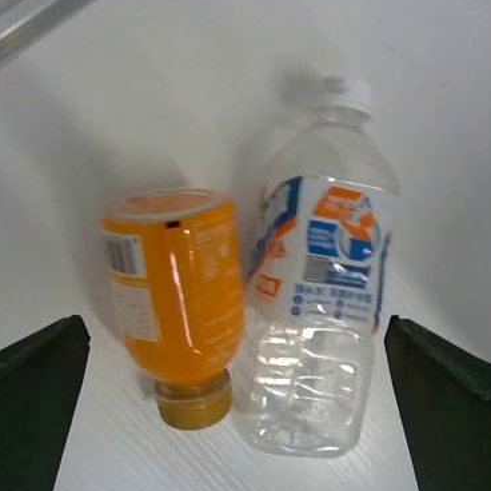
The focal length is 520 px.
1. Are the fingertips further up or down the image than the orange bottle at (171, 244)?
Down.
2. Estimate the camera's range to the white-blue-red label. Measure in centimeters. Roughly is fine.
25
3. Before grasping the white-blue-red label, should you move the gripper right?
Yep.
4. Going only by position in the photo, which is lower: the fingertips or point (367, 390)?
Point (367, 390).
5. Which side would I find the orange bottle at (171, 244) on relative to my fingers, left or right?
left
